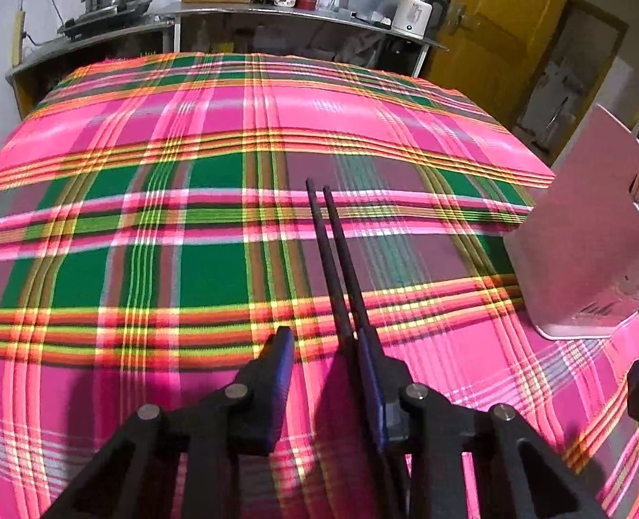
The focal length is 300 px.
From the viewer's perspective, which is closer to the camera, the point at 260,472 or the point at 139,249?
the point at 260,472

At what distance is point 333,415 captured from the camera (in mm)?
110

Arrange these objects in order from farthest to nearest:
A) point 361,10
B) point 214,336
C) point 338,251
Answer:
point 361,10
point 338,251
point 214,336

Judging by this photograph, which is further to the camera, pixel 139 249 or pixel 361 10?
pixel 361 10

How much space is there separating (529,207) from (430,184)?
0.139 meters

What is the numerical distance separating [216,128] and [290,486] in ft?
0.770

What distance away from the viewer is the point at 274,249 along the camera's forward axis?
0.154 meters

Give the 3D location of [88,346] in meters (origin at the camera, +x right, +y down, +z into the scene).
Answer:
(-0.106, 0.040, 0.100)

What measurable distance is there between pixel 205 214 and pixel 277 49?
135.3cm

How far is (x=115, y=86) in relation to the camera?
0.253 metres

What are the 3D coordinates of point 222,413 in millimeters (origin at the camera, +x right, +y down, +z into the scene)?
(-27, 42, 70)

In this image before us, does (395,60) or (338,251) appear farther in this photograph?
(395,60)

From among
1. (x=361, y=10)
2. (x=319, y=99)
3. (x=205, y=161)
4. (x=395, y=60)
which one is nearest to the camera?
(x=205, y=161)

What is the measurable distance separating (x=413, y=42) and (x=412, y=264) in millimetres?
1389

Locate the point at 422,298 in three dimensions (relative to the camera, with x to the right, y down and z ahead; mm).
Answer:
(56, 21, 153)

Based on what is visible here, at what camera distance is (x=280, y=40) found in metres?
1.083

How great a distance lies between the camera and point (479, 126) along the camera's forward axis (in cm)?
36.4

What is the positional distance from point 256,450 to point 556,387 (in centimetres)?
18.4

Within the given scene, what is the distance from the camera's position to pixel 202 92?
0.826 ft

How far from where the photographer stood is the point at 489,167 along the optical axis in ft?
0.919

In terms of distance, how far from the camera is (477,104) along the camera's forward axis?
1.367m

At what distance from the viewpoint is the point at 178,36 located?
71.1 centimetres

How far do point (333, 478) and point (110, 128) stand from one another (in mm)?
296
